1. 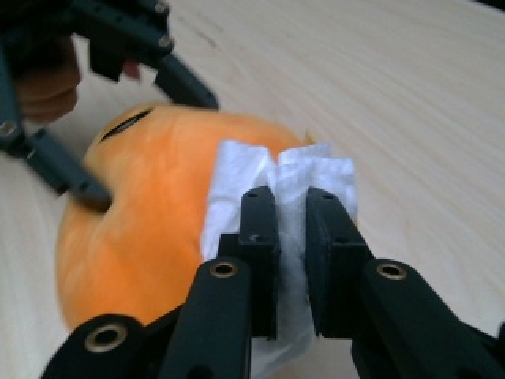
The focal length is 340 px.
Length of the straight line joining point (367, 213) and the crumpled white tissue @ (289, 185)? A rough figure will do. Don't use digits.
Fourteen centimetres
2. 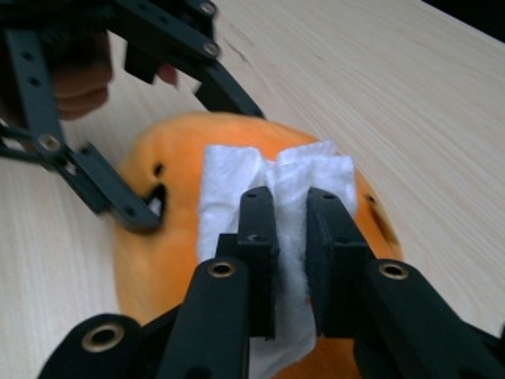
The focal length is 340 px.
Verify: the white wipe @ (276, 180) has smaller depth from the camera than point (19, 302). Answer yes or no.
Yes
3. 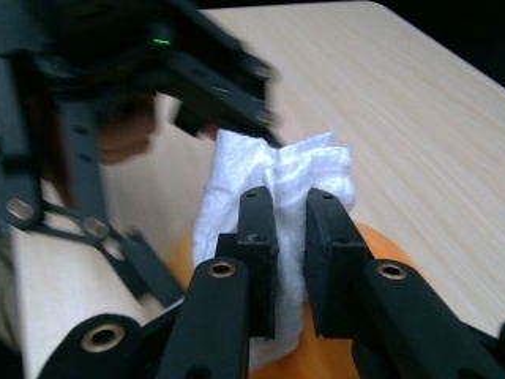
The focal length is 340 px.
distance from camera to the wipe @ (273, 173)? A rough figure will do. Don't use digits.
Eleven centimetres
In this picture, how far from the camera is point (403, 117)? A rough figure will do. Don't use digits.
Thirty-nine centimetres
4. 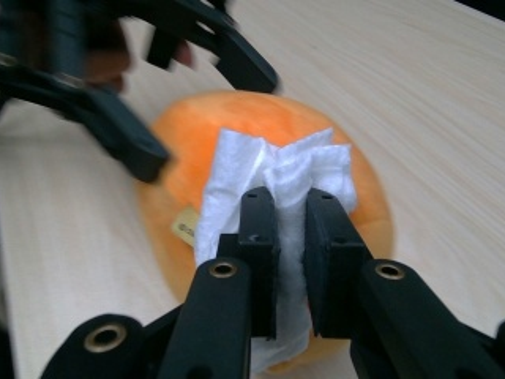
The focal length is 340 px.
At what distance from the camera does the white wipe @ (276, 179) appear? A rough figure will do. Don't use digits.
Ten centimetres
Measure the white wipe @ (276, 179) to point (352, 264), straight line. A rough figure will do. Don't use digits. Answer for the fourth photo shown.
Four centimetres
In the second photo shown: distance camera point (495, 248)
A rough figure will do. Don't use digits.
Twenty-four centimetres
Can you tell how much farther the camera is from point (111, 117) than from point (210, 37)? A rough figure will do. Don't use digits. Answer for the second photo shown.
Thirteen centimetres
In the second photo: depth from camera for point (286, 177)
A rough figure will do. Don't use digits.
Ten centimetres
